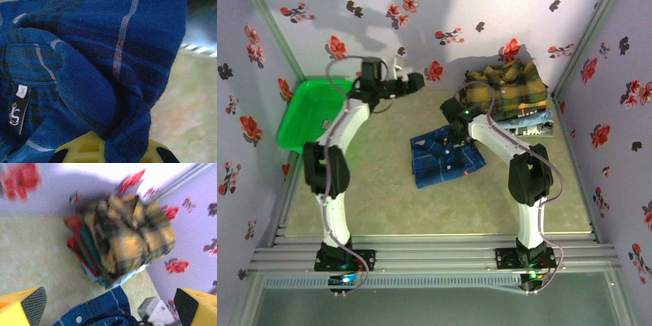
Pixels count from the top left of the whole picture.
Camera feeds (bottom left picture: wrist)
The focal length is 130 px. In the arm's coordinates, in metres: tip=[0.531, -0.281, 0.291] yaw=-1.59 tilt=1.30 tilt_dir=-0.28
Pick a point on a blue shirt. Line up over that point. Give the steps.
Blue shirt: at (101, 309)
Where the gripper would land: (9, 325)
Gap right in the image ≈ 0.130 m
Gap up in the image ≈ 0.034 m
Image right, in the arm's axes = (cos(yaw), sin(yaw)) = (cos(-1.59), sin(-1.59)) = (-0.019, -1.000)
Image up, in the arm's axes = (-sin(yaw), cos(yaw)) = (1.000, -0.019)
Move = gap right × image right + gap up × image up = 0.130 × (-0.019, -1.000) + 0.034 × (1.000, -0.019) = (0.032, -0.131) m
Goal = tip + move = (0.531, -0.281) + (0.032, -0.131) = (0.563, -0.412) m
Length of the move = √(0.032² + (-0.131)²) = 0.135 m
Lined up already (within 0.02 m)? 0.135 ≥ 0.02, so no
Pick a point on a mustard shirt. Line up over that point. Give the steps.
Mustard shirt: at (130, 239)
Where the gripper would land: (9, 325)
Gap right in the image ≈ 0.149 m
Gap up in the image ≈ 0.188 m
Image right, in the arm's axes = (cos(yaw), sin(yaw)) = (cos(-1.59), sin(-1.59)) = (-0.019, -1.000)
Image up, in the arm's axes = (-sin(yaw), cos(yaw)) = (1.000, -0.019)
Move = gap right × image right + gap up × image up = 0.149 × (-0.019, -1.000) + 0.188 × (1.000, -0.019) = (0.185, -0.153) m
Goal = tip + move = (0.531, -0.281) + (0.185, -0.153) = (0.716, -0.434) m
Length of the move = √(0.185² + (-0.153)²) = 0.240 m
Lined up already (within 0.02 m)? 0.240 ≥ 0.02, so no
